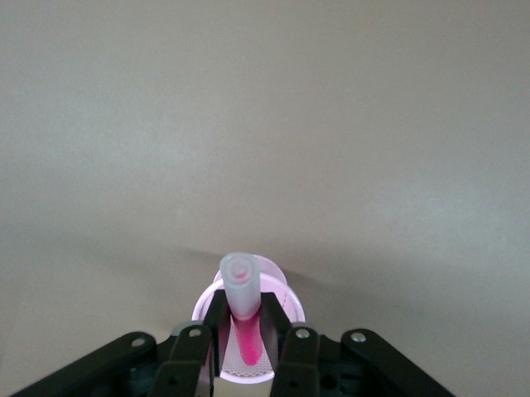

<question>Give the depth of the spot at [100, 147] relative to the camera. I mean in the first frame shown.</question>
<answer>13.4in</answer>
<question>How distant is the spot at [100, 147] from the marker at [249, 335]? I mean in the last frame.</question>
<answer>11.0in</answer>
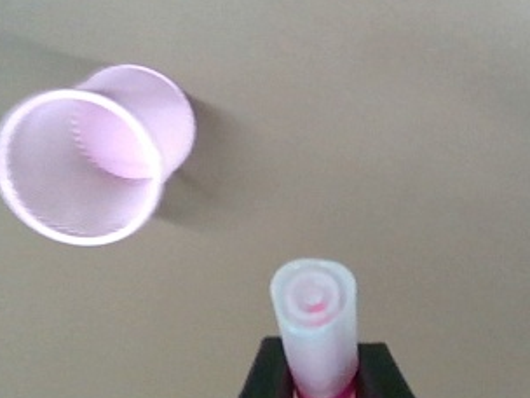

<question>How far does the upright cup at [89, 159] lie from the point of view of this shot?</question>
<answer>19.2in</answer>
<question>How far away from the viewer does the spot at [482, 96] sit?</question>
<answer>17.4in</answer>
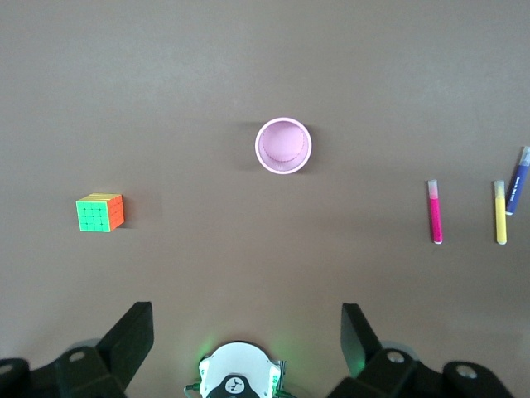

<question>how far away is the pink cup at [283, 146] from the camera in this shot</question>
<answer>23.9in</answer>
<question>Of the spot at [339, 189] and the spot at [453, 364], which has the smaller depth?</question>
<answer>the spot at [453, 364]</answer>
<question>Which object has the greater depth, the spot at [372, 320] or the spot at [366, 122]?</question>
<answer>the spot at [372, 320]</answer>
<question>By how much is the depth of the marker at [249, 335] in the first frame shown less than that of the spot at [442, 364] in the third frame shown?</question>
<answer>22.5in</answer>
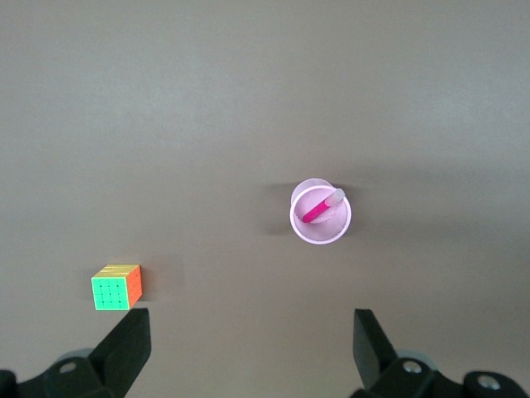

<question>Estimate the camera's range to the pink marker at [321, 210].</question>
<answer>21.6in</answer>
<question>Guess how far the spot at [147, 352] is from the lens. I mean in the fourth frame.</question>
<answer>6.1in</answer>
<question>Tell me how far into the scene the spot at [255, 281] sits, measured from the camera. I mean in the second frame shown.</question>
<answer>20.2in</answer>
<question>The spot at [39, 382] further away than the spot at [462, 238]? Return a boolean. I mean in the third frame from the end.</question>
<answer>true</answer>
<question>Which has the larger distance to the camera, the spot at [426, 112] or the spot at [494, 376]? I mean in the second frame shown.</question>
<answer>the spot at [494, 376]</answer>
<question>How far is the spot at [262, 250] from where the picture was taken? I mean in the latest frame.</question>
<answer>24.8in</answer>
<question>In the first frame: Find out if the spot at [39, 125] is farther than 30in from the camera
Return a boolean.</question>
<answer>false</answer>
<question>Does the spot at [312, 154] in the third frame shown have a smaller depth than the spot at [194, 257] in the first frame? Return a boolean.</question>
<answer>false</answer>
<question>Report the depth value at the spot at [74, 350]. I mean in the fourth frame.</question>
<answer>26.9in</answer>
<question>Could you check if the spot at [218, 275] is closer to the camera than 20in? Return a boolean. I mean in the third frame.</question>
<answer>false</answer>
